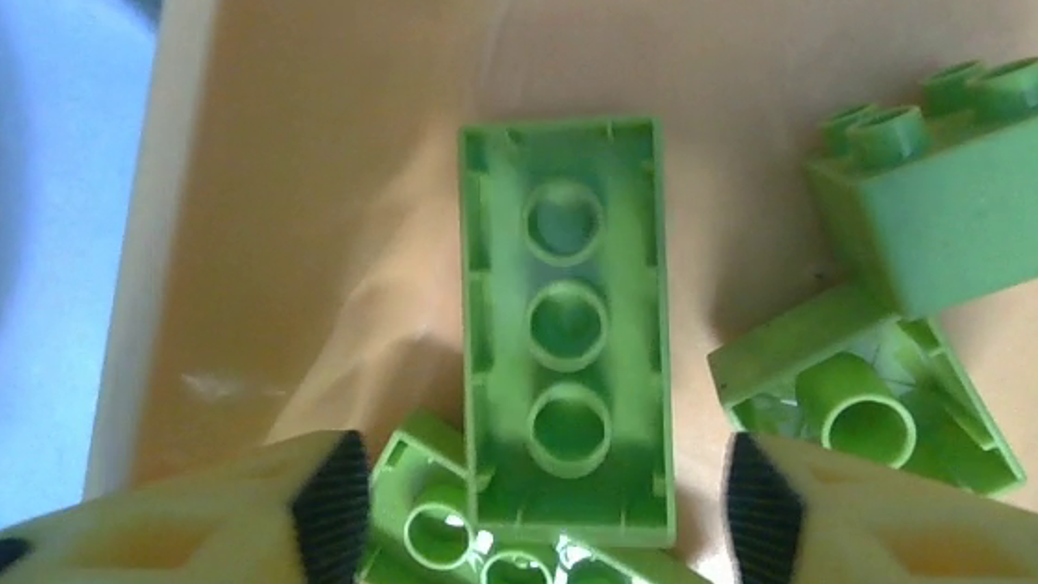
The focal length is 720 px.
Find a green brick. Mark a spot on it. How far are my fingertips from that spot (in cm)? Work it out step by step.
Where the fingertips would meet: pixel (547, 469), depth ≈ 9.3 cm
Green brick: pixel (564, 223), depth ≈ 10.6 cm
Forward = object depth − fingertip depth = 10.6 − 9.3 = 1.3 cm
Right of the fingertips ≈ 0.3 cm
Down from the fingertips ≈ -3.2 cm
Straight-line distance = √(forward² + right² + down²) = √(1.3² + 0.3² + (-3.2)²) = 3.5 cm
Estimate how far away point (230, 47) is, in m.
0.078
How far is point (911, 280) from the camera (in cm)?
9.0
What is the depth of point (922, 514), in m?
0.068
